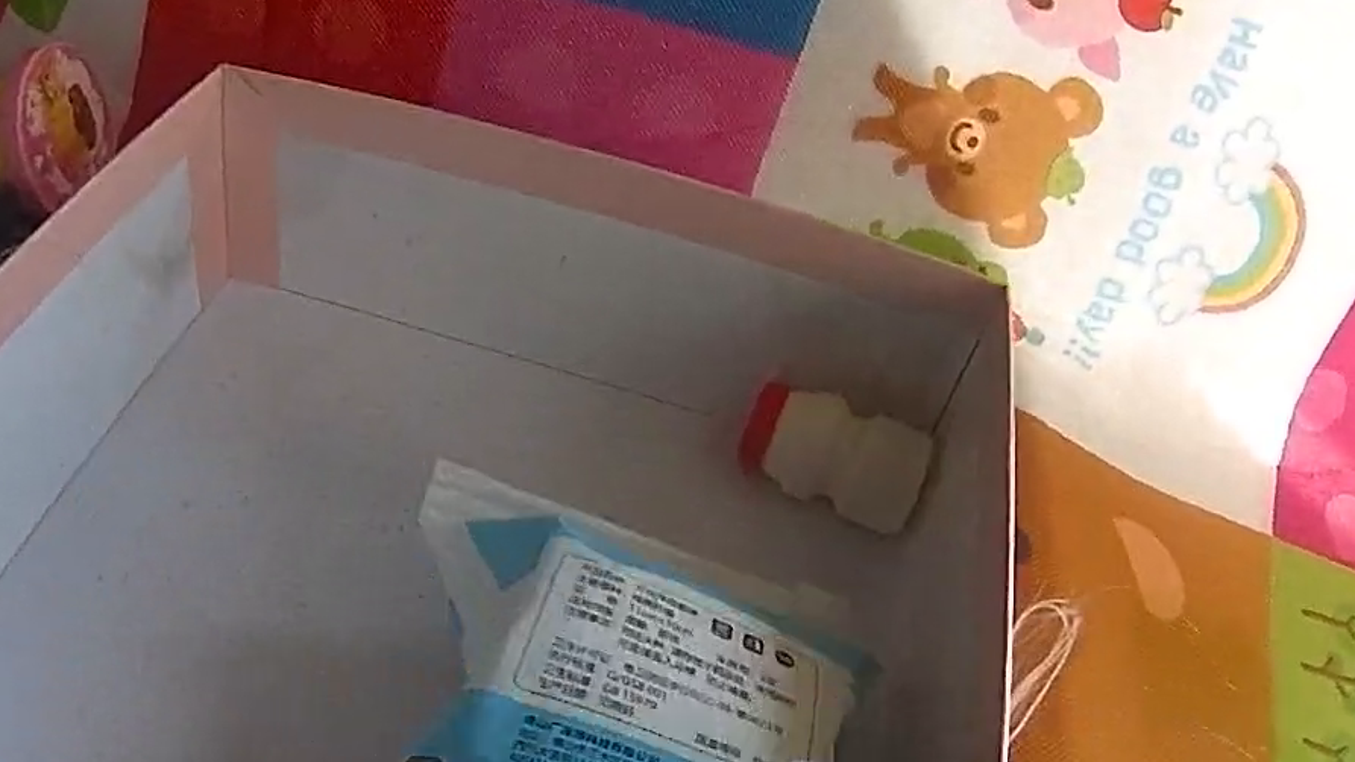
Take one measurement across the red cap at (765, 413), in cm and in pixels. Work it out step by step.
Physical size ~ 2.4 cm
Opposite edges: (743, 470), (779, 379)
Apparent size = sqrt((779 - 743)**2 + (470 - 379)**2) = 98 px
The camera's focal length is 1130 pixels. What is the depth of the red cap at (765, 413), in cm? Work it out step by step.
Distance from the camera = focal length * physical size / apparent size = 1130 * 2.4 / 98 = 27.7 cm
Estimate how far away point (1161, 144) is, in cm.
29.5
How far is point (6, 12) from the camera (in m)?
0.310
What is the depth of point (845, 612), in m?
0.257
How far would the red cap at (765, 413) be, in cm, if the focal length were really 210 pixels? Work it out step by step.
Distance from the camera = focal length * physical size / apparent size = 210 * 2.4 / 98 = 5.1 cm
